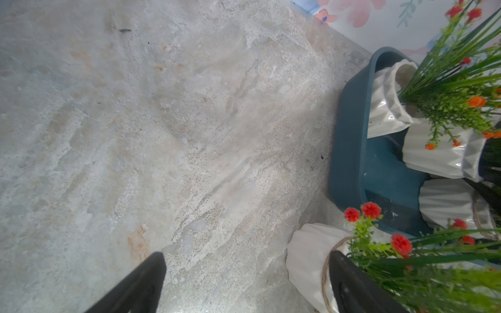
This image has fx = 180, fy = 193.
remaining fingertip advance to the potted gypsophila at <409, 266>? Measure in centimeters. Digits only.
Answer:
1.9
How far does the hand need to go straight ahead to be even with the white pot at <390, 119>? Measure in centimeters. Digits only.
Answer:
18.0
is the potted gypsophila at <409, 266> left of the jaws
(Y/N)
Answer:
N
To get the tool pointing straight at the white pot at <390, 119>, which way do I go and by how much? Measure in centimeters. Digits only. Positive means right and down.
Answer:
+20.0, -2.5
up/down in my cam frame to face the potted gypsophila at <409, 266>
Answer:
down
